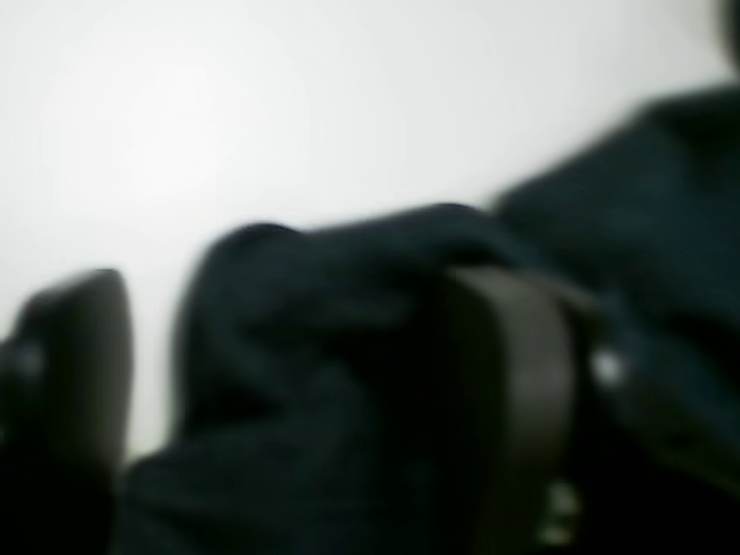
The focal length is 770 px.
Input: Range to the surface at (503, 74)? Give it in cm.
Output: Looks like 13.8 cm.
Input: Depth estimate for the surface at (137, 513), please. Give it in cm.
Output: 9.8 cm, roughly.
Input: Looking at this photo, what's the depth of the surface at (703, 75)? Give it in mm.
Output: It's roughly 146 mm from the lens.
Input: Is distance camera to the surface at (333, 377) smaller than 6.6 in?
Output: yes
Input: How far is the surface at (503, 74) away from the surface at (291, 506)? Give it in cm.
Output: That's roughly 8.2 cm.
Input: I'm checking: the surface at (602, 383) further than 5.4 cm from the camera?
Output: yes
